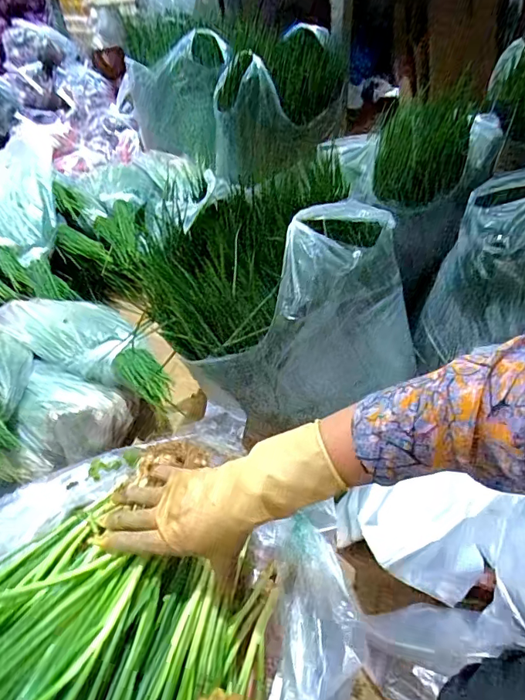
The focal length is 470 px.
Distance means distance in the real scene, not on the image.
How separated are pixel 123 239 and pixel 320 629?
1.17m

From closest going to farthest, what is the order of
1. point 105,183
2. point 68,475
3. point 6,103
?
point 68,475 → point 105,183 → point 6,103

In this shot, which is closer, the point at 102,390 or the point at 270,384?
the point at 270,384

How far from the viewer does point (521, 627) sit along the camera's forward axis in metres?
0.49

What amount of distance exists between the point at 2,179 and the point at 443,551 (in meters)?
1.42

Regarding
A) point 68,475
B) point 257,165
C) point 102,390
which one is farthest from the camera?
point 257,165

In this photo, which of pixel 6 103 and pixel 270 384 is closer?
pixel 270 384

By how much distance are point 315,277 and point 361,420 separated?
31.7cm

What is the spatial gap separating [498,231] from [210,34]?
1447 mm

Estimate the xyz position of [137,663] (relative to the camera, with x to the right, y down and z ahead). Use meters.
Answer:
(-0.103, 0.259, 0.392)

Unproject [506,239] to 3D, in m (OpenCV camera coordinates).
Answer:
(0.370, -0.168, 0.715)

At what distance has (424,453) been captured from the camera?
0.34m

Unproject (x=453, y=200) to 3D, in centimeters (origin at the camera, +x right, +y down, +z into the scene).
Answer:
(36.0, -28.2, 89.2)

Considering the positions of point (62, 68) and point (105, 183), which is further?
point (62, 68)

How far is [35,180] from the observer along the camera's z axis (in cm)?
130.4

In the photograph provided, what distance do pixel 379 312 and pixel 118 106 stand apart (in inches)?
83.72

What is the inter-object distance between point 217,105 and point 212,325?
1.07m

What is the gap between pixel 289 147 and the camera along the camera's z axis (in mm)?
1702

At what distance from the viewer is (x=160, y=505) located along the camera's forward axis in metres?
0.43

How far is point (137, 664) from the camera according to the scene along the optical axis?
0.39 metres

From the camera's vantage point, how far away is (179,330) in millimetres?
620

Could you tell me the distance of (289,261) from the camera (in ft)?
2.11

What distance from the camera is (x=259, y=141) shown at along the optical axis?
1.57 meters
